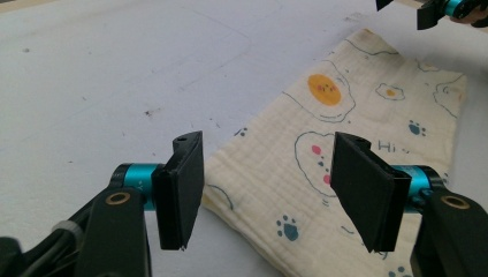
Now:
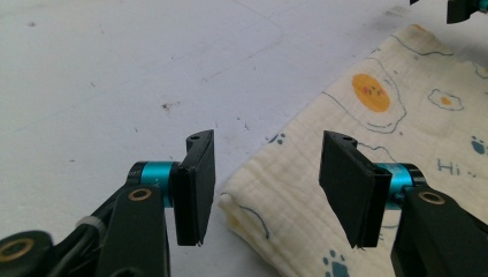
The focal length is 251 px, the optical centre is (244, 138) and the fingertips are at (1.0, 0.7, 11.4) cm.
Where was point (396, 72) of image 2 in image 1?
[348, 70]
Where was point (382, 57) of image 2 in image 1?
[335, 58]
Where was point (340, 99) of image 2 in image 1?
[296, 97]
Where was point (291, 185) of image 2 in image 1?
[252, 167]
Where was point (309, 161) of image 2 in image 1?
[267, 148]
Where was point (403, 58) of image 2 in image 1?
[355, 58]
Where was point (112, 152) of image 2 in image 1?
[103, 153]
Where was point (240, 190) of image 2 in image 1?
[208, 172]
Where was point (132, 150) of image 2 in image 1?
[121, 150]
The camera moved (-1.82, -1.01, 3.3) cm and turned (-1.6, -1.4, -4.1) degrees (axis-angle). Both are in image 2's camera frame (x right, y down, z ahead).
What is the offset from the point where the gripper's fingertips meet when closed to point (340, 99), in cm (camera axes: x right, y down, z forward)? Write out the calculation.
Match in image 1: (296, 97)
Lens distortion: small
Without the rotation = (296, 97) rotated by (1.6, 1.4, 4.1) degrees = (306, 94)
Parallax in x = 306 - 340 = -34 px
Pixels from centre = 306 - 244 = 62 px
Depth = (focal length × move right - pixels from centre × move ahead) / parallax = (251 × (-1.82) - 62 × 3.3) / (-34) = (-456.82 - 204.6) / (-34) = -661.42 / (-34) = 19.5 cm
Right of the camera = (x - centre x) × depth / focal length = (340 - 244) × 19.5 / 251 = 7.5 cm
Down from the camera = (y - centre y) × depth / focal length = (99 - 138) × 19.5 / 251 = -3.0 cm
Offset = (right, down, depth) - fingertips = (7.5, -3.0, 19.5) - (1.0, 0.7, 11.4) = (6.5, -3.7, 8.1) cm
Is that point where the fingertips would close? no
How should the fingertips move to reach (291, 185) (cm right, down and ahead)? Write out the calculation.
Match in image 1: (252, 167)
Lens distortion: small
Without the rotation = (252, 167) rotated by (1.6, 1.4, 4.1) degrees = (256, 161)
Parallax in x = 256 - 291 = -35 px
Pixels from centre = 256 - 244 = 12 px
Depth = (focal length × move right - pixels from centre × move ahead) / parallax = (251 × (-1.82) - 12 × 3.3) / (-35) = (-456.82 - 39.6) / (-35) = -496.42 / (-35) = 14.2 cm
Right of the camera = (x - centre x) × depth / focal length = (291 - 244) × 14.2 / 251 = 2.7 cm
Down from the camera = (y - centre y) × depth / focal length = (185 - 138) × 14.2 / 251 = 2.7 cm
Offset = (right, down, depth) - fingertips = (2.7, 2.7, 14.2) - (1.0, 0.7, 11.4) = (1.7, 2.0, 2.8) cm
Is that point where the fingertips would close? no
